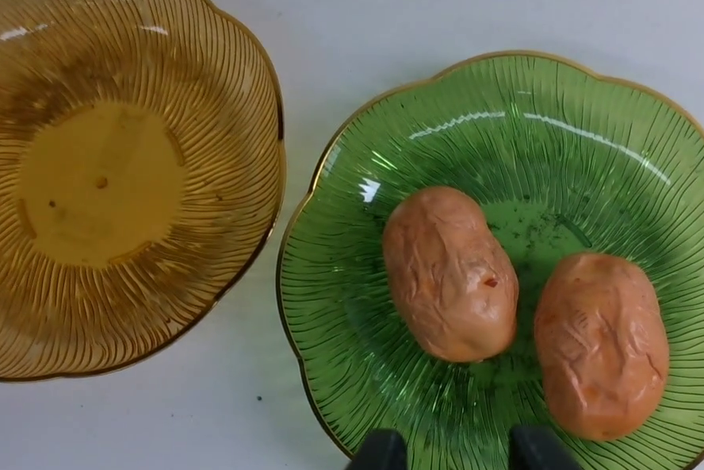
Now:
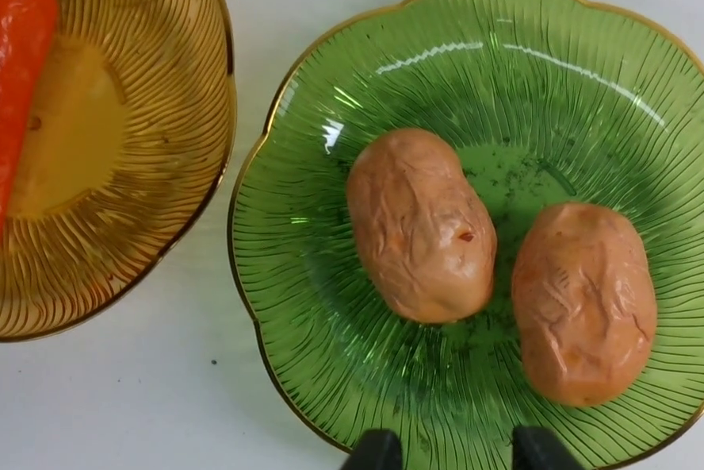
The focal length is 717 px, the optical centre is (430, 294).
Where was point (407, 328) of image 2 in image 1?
[436, 368]
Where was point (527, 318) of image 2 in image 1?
[549, 357]
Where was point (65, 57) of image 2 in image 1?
[131, 125]
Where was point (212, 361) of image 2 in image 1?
[258, 398]
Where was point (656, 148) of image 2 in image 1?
[664, 205]
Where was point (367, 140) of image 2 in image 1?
[400, 198]
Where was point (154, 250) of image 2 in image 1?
[208, 296]
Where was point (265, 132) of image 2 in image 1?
[310, 191]
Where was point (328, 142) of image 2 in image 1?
[365, 199]
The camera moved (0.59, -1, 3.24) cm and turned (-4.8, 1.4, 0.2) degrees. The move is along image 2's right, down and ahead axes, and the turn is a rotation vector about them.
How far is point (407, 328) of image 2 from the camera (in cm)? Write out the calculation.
Match in image 1: (436, 368)
Lens distortion: small
Corrected for the turn = (436, 368) rotated by (4.8, -1.4, -0.2) degrees = (419, 308)
Parallax in y = 308 - 328 = -20 px
Pixels from centre = 308 - 294 = 14 px
Depth = (focal length * move down - pixels from centre * move ahead) / parallax = (717 * (-1) - 14 * 3.24) / (-20) = (-717 - 45.36) / (-20) = -762.36 / (-20) = 38.1 cm
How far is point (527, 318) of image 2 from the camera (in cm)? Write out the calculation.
Match in image 1: (549, 357)
Lens distortion: small
Corrected for the turn = (549, 357) rotated by (4.8, -1.4, -0.2) degrees = (531, 296)
Parallax in y = 296 - 318 = -22 px
Pixels from centre = 296 - 294 = 2 px
Depth = (focal length * move down - pixels from centre * move ahead) / parallax = (717 * (-1) - 2 * 3.24) / (-22) = (-717 - 6.48) / (-22) = -723.48 / (-22) = 32.9 cm
